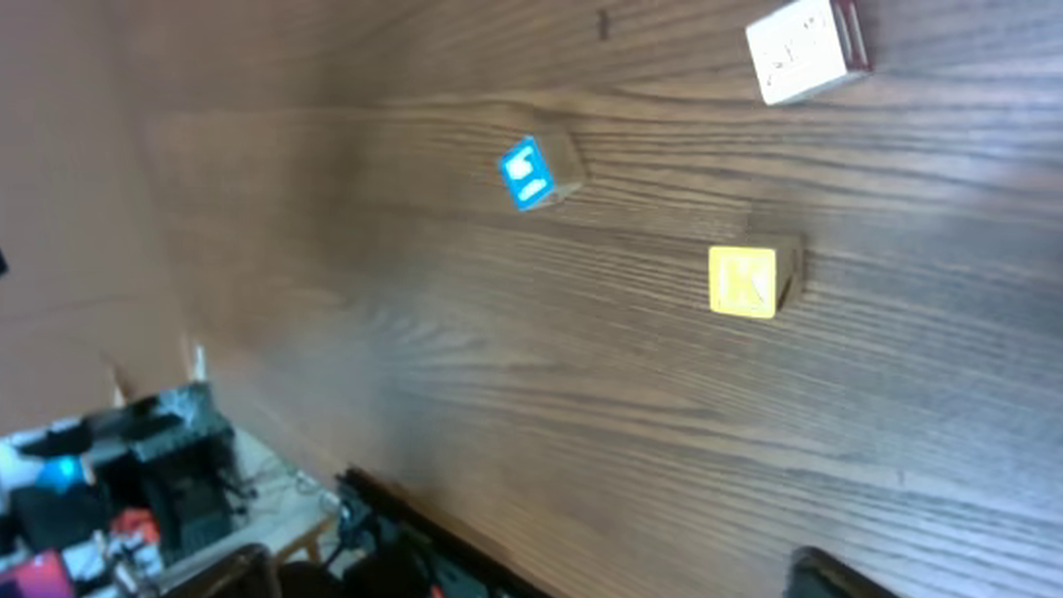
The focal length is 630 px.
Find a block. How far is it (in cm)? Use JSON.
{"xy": [540, 166], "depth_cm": 32.6}
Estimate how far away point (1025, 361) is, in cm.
23.1
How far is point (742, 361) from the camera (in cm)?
31.3
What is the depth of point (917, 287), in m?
0.25
